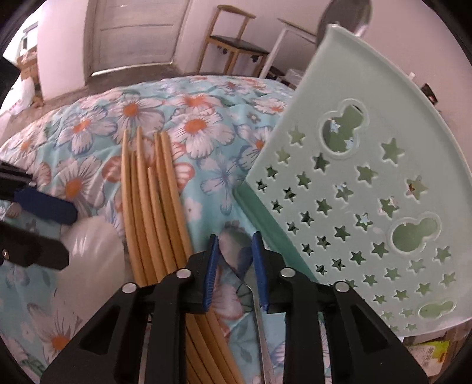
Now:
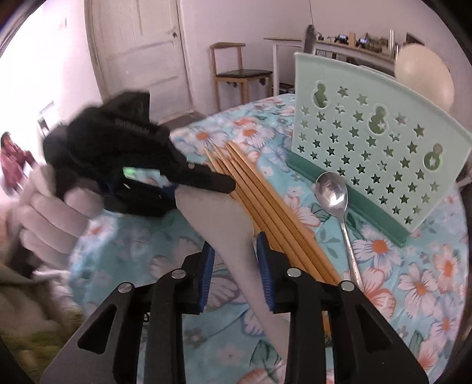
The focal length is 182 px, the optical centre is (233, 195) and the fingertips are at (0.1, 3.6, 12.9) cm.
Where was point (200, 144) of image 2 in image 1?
[123, 122]
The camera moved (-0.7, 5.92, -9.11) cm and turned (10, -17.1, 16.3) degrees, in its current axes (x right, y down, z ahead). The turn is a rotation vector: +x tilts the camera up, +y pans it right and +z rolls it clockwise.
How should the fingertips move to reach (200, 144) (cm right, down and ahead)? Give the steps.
Match in image 1: (123, 122)
Lens distortion: large, but it mostly cancels out here
Without the rotation = (123, 122) rotated by (-10, 17.1, -16.3) degrees = (181, 184)
Shift in y = 184 - 144 = 40 px
Pixels from centre = 184 - 195 = -11 px
Depth = (focal length · move down - pixels from centre · move ahead) / shift = (182 · 5.92 - (-11) · (-9.11)) / 40 = (1077.44 - 100.21) / 40 = 977.23 / 40 = 24.4 cm
Right of the camera ≈ -4.6 cm
Down from the camera ≈ -7.1 cm
Offset = (right, down, depth) - fingertips = (-4.6, -7.1, 24.4) - (0.1, 3.6, 12.9) = (-4.7, -10.7, 11.5) cm
If I closed now, would that point be between the fingertips? no
